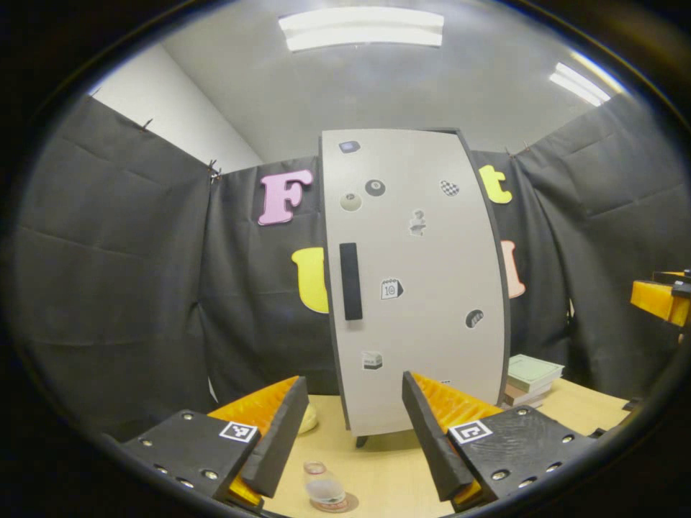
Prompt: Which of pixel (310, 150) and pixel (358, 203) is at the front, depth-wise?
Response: pixel (358, 203)

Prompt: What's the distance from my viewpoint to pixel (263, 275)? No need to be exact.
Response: approx. 37 in

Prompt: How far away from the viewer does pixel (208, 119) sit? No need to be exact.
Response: approx. 51 in

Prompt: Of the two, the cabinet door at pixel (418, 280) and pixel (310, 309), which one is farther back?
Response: pixel (310, 309)

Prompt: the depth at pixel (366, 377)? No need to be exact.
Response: approx. 16 in

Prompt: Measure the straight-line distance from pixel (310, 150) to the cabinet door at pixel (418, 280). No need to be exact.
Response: approx. 100 in

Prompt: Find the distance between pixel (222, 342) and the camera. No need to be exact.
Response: approx. 34 in

